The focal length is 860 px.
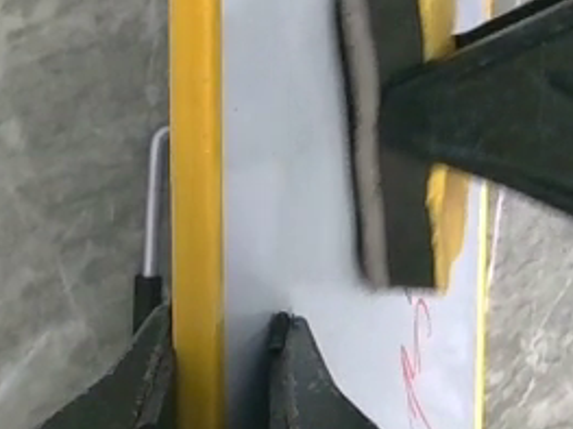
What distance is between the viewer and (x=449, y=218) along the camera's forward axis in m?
0.195

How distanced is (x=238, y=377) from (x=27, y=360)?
0.633 ft

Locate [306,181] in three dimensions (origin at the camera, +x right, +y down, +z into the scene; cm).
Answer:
(0.4, -0.6, 15.8)

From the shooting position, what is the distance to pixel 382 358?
20.5cm

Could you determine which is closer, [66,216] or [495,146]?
[495,146]

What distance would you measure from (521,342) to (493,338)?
0.021 meters

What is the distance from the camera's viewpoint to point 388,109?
0.578 feet

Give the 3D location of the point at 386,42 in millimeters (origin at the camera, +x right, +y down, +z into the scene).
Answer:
(20, -35, 173)

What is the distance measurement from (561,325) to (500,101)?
0.992ft

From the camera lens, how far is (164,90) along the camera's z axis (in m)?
0.319

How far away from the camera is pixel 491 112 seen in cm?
17.0

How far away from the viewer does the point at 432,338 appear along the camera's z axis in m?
0.255

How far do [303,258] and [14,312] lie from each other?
0.174 meters

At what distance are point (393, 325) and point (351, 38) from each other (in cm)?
7.7

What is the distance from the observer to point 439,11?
0.601ft

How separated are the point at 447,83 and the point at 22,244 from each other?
18.1 centimetres

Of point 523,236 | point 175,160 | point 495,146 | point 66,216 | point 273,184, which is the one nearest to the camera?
point 175,160

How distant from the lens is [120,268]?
1.038 feet

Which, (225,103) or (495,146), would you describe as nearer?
(225,103)

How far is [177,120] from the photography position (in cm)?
12.1

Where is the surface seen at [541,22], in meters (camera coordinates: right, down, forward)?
(0.048, -0.036, 0.161)

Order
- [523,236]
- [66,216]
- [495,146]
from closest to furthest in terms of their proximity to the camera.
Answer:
[495,146] < [66,216] < [523,236]
